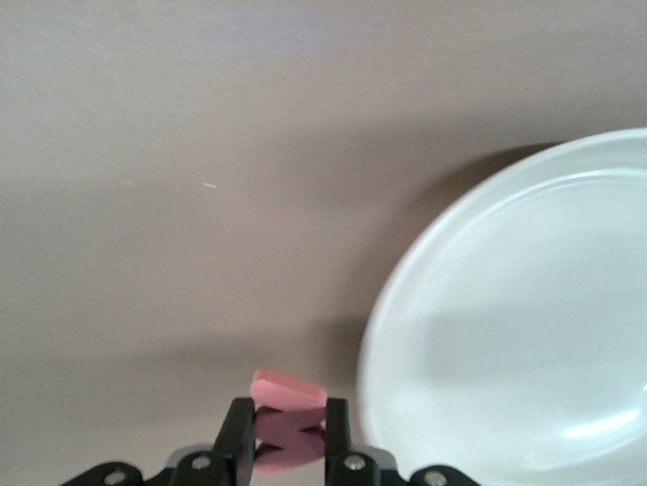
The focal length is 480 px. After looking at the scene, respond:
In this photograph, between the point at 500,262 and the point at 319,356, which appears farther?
the point at 319,356

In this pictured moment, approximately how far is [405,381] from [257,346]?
68mm

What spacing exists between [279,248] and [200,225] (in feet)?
0.11

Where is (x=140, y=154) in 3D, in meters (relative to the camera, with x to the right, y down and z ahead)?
(-0.073, -0.036, 0.191)

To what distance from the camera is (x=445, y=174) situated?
19.2 cm

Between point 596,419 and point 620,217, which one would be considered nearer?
point 620,217

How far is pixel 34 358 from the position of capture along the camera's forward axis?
21.9 centimetres

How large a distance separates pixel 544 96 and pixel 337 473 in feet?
0.51

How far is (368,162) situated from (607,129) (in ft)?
0.31

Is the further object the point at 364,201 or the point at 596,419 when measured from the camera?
the point at 596,419

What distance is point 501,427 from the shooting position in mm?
220

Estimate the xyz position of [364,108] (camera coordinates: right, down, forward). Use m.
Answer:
(0.016, -0.052, 0.185)

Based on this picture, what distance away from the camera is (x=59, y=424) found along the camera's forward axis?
0.23 metres

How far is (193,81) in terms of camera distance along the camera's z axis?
0.18m

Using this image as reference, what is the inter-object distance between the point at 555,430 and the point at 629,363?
45 millimetres

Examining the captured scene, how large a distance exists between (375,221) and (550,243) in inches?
2.85

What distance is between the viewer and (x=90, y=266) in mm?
205

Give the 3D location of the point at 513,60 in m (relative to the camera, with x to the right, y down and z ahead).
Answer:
(0.072, -0.069, 0.179)

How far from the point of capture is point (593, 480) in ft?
0.74

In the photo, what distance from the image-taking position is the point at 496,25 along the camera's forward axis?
176 mm

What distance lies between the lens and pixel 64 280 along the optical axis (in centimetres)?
20.7
